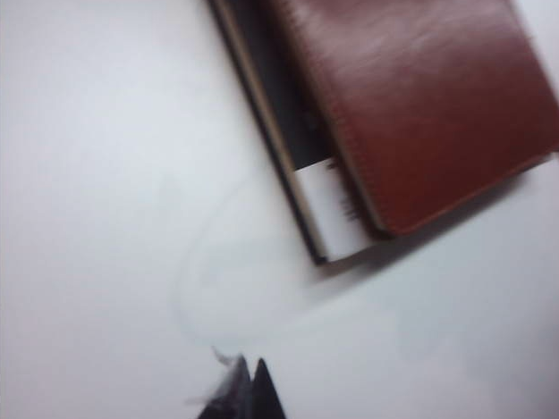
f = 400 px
(1) Would you say the black book seen at (x=330, y=219) sits under 9 centimeters away from the camera? Write 1 for yes and 0 for no.
Solution: 0
(2) Less than 9 centimeters between the lens and the red book seen at (x=416, y=102)? Write 1 for yes and 0 for no.
Solution: 0
(3) Checking: how far is the surface at (x=49, y=285) from the black book seen at (x=330, y=219)? (in centimeters)
Solution: Looks like 13.3 centimeters.
(4) Work out how far the surface at (x=367, y=301) is from the camera's viewpoint. (in centimeters)
Solution: Its depth is about 23.2 centimeters.
(5) Camera distance of the surface at (x=62, y=168)? (in centimeters)
Solution: Roughly 19.2 centimeters.
(6) Depth difference? the surface at (x=513, y=410) vs. the surface at (x=49, y=285). (in centimeters)
Solution: Roughly 6.9 centimeters farther from the camera.
(7) From the camera, how far is the surface at (x=86, y=13)? (in centimeters)
Solution: 20.5 centimeters from the camera.
